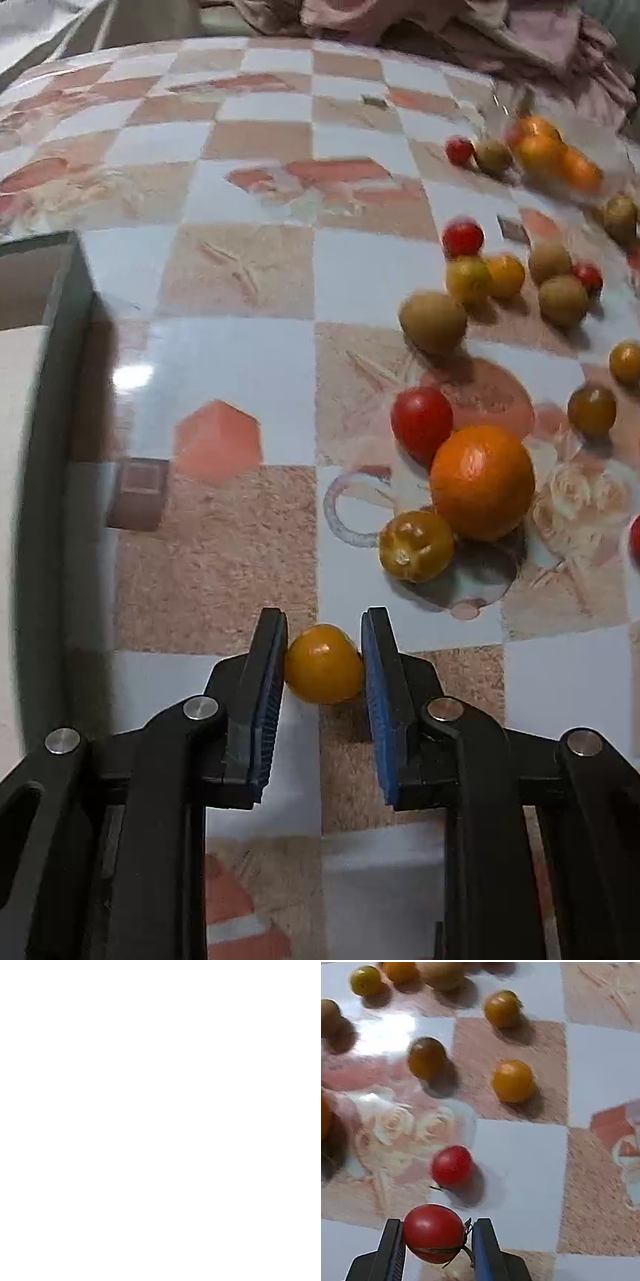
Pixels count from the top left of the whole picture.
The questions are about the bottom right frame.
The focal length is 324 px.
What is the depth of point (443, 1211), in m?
0.115
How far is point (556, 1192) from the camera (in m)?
0.150
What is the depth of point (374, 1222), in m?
0.167
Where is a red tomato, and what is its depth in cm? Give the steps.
Position in the image: (434, 1232)
Opposite edges: (411, 1210), (456, 1255)
Size in the image = √((456 − 411)² + (1255 − 1210)²) = 64 px
True size ≈ 2.3 cm
Distance from the camera = focal length × true size / size in the image = 324 × 2.3 / 64 = 11.6 cm
